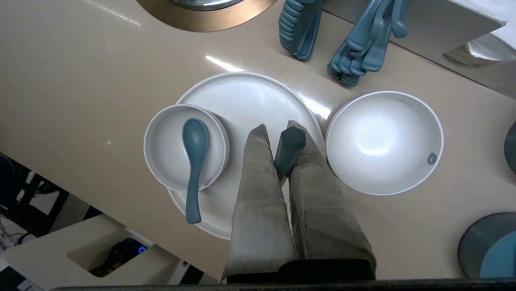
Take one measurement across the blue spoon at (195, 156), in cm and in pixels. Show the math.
Actual size: about 14.1 cm
Endpoints: (195, 118), (195, 223)
Apparent size = 223 - 118 = 105 px
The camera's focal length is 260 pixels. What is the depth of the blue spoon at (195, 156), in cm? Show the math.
Distance = focal length * actual size / apparent size = 260 * 14.1 / 105 = 34.9 cm
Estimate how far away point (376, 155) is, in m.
0.316
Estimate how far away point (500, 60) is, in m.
0.241
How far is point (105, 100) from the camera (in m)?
0.432
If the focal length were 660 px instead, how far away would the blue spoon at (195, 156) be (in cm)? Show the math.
Distance = focal length * actual size / apparent size = 660 * 14.1 / 105 = 88.6 cm
